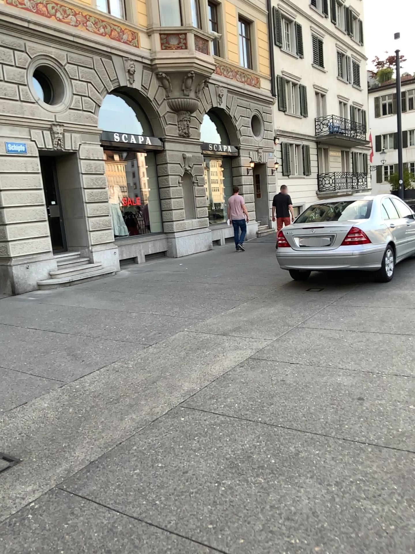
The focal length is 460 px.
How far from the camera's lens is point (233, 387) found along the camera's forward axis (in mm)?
3727

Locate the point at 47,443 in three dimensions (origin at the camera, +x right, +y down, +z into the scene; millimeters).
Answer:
(-1088, 1137, 3109)

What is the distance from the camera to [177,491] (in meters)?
2.41

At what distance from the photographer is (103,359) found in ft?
15.3

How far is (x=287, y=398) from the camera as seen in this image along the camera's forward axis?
11.2 ft

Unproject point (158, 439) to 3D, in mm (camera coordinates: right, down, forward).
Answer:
(-330, 1068, 2996)

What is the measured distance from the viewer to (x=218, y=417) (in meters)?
3.22

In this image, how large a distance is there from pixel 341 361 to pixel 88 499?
96.6 inches

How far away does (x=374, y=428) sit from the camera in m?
2.85

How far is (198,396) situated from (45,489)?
137 cm

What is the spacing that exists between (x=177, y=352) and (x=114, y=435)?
5.44ft

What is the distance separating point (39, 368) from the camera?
452cm

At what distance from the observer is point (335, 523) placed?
2.06 metres

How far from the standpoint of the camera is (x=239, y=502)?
7.46 ft

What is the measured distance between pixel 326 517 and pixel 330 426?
88cm

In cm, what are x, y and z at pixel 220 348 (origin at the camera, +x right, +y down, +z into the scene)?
(13, 75, 474)
